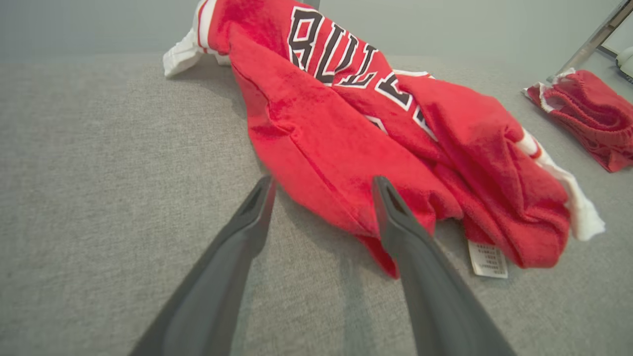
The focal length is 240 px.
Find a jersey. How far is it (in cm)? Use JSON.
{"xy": [356, 129], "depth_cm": 15.1}
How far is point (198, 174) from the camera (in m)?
0.145
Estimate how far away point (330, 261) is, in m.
0.127
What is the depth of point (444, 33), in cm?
69.6
